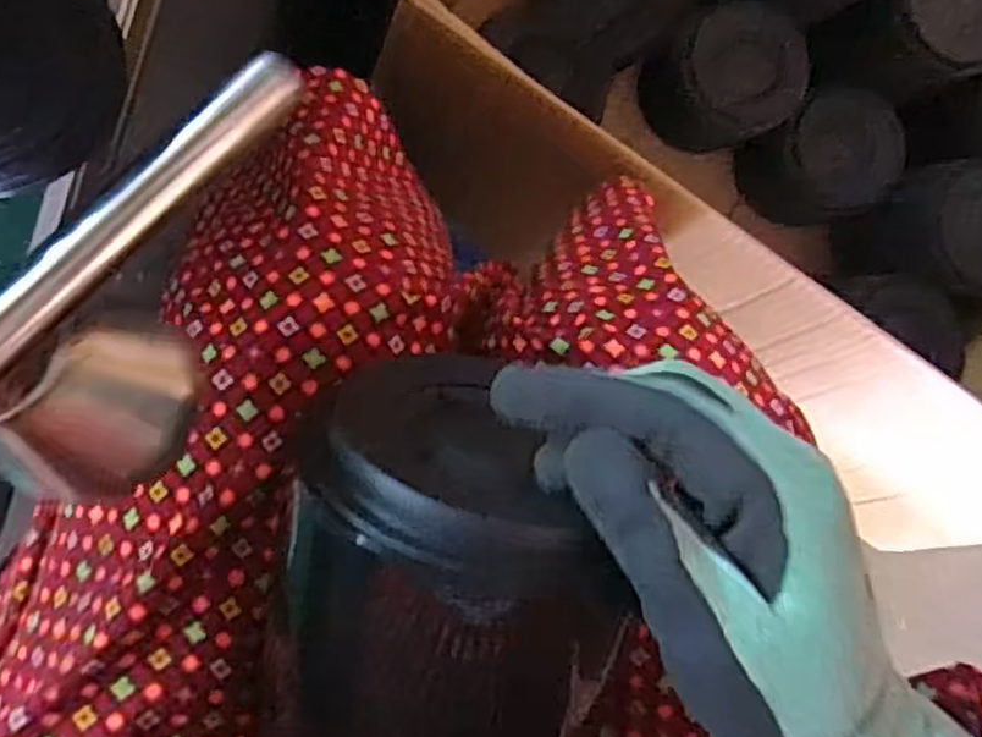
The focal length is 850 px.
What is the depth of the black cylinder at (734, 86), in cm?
79.7
